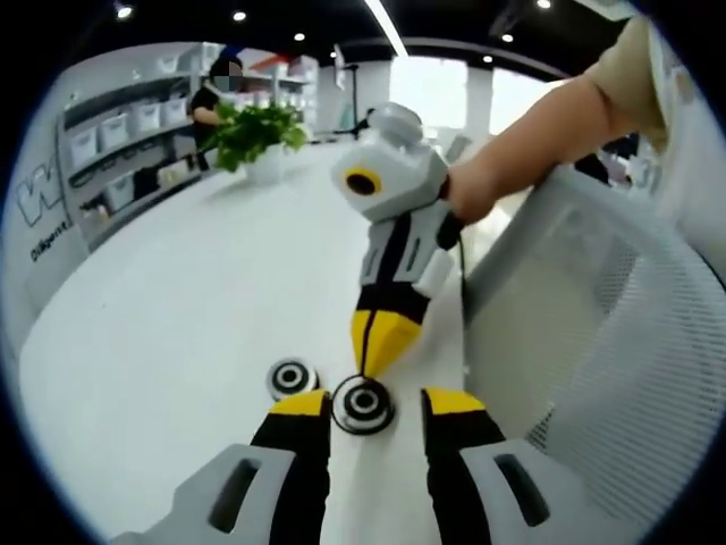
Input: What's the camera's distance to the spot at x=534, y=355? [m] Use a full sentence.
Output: The depth of the spot at x=534, y=355 is 0.175 meters.
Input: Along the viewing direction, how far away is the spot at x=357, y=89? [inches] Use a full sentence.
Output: From where the picture was taken, the spot at x=357, y=89 is about 153.4 inches away.
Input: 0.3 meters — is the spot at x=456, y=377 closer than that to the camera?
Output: Yes.
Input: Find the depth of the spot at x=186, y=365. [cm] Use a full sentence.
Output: From the viewpoint of this photo, the spot at x=186, y=365 is 18.7 centimeters away.
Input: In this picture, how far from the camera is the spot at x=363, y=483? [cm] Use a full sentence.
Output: The spot at x=363, y=483 lies at roughly 12.3 centimeters from the camera.
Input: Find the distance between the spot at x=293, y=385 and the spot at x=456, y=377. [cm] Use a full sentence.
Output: The Euclidean distance from the spot at x=293, y=385 to the spot at x=456, y=377 measures 13.7 centimeters.
